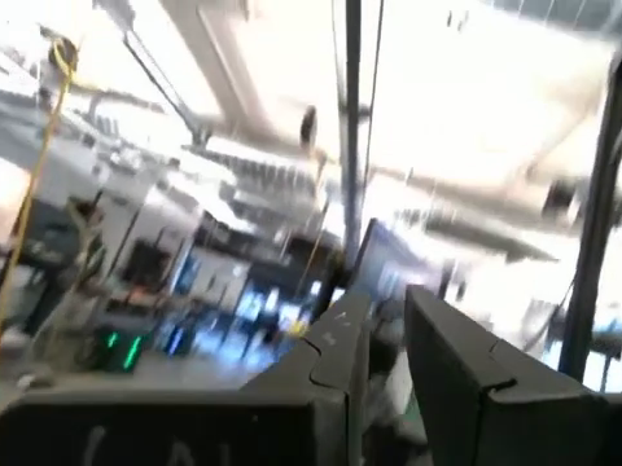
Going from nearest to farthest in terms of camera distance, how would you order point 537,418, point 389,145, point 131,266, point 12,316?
point 537,418 → point 389,145 → point 12,316 → point 131,266

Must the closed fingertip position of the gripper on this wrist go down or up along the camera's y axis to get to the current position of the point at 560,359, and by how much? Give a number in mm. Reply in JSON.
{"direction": "down", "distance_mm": 204}

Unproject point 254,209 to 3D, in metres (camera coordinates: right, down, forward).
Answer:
(-0.650, -0.279, 5.001)

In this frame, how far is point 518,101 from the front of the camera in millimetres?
2342

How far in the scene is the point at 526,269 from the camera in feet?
13.799

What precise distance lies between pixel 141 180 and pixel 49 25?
7.260 feet

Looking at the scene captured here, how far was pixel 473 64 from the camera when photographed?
2173 millimetres

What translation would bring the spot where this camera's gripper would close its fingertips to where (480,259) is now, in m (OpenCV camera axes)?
(1.733, 0.255, 4.112)

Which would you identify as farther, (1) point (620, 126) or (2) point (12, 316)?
(2) point (12, 316)

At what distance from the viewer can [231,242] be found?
4.929 meters

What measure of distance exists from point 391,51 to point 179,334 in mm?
3794

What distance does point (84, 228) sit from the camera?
3973 millimetres

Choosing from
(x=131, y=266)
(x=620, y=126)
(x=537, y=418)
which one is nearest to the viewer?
(x=537, y=418)

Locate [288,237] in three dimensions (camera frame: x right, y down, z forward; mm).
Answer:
(-256, 54, 4964)

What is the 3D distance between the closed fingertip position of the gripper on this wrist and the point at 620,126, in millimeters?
871

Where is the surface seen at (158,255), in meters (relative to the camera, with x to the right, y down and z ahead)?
(-1.693, 0.256, 4.838)

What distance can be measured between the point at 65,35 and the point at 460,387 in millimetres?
3489

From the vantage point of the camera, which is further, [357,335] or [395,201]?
[395,201]

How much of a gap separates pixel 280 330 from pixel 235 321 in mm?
520

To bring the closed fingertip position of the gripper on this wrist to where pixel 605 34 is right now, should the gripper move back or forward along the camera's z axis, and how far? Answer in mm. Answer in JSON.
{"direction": "forward", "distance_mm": 1238}

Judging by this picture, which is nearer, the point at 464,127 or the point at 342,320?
the point at 342,320

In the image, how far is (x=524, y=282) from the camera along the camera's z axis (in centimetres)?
419.3

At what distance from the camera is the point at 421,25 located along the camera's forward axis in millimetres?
2031

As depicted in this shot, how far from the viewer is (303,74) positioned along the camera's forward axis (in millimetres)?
2738

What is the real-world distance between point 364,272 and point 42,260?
3.608 meters

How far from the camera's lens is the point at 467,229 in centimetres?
400.3

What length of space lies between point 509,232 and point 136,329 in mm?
3872
